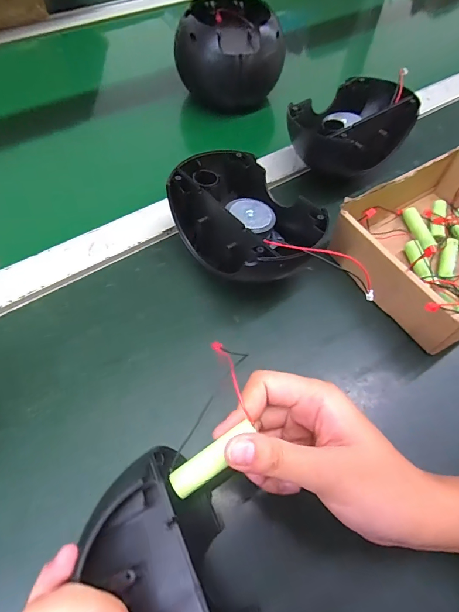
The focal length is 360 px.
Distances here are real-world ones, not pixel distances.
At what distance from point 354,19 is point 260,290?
94.9 cm

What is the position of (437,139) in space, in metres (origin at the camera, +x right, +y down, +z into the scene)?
(0.255, -0.204, 0.446)

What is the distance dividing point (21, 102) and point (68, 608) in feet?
2.602

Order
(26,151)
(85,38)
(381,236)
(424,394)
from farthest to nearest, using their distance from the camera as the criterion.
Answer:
(26,151)
(85,38)
(381,236)
(424,394)

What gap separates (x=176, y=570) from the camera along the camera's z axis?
15.9 cm

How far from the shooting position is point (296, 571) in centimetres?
22.3

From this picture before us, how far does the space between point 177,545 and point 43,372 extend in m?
0.181

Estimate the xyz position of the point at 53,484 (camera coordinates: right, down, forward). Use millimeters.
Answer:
(-118, 120, 244)

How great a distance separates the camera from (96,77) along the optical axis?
0.695 meters

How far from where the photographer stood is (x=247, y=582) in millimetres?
219

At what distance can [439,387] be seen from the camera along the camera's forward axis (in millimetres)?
290

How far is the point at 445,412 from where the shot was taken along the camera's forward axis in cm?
28.4

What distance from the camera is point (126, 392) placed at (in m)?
0.282

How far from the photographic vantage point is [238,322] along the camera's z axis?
31.7 centimetres

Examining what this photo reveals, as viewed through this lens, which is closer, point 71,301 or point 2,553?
point 2,553

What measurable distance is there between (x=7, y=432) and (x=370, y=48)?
3.827 ft

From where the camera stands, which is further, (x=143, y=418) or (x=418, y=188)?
(x=418, y=188)

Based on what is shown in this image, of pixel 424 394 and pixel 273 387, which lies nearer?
pixel 273 387

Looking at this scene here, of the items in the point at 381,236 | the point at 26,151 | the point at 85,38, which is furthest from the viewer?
the point at 26,151

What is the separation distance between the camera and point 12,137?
2.283 ft

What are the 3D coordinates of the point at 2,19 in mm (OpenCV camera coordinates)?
(-337, -427, 541)

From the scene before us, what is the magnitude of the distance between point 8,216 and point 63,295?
1.831 feet

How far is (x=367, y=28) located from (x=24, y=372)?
1.122 m
